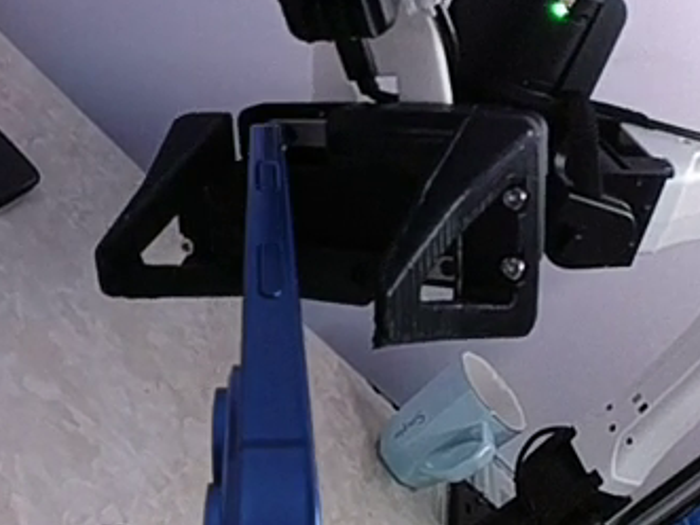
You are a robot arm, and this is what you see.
Operator: Between the surface at <582, 100> and the surface at <70, 405>, what's closest to the camera?
Robot: surface at <582, 100>
Operator: Between the surface at <220, 60> and the surface at <690, 197>, what's closest to the camera?
Robot: surface at <690, 197>
Operator: Between the surface at <622, 377> and the surface at <464, 280>, what's closest to the camera?
Robot: surface at <464, 280>
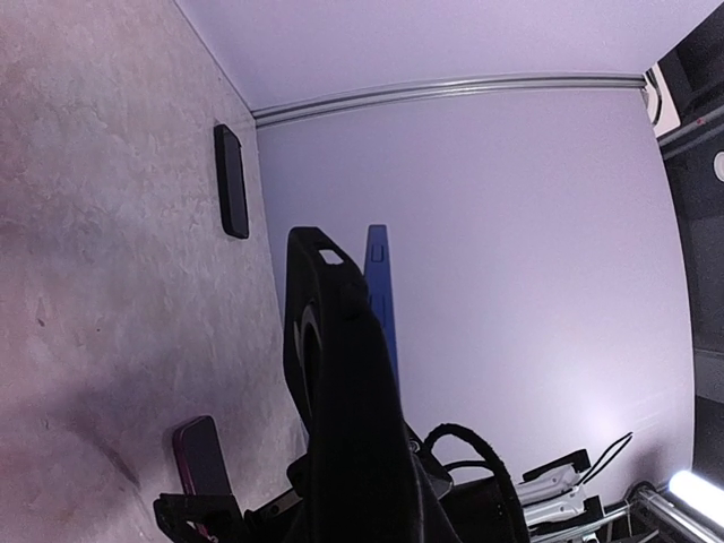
Operator: Between the surface at <481, 104> and the surface at <200, 121>, what's closest to the camera?
Robot: surface at <200, 121>
Operator: Between the surface at <239, 378> and the surface at <672, 503>, what's closest to the camera?
Robot: surface at <239, 378>
Operator: Between the surface at <602, 68> and the surface at <127, 209>, what's closest to the camera?
Robot: surface at <127, 209>
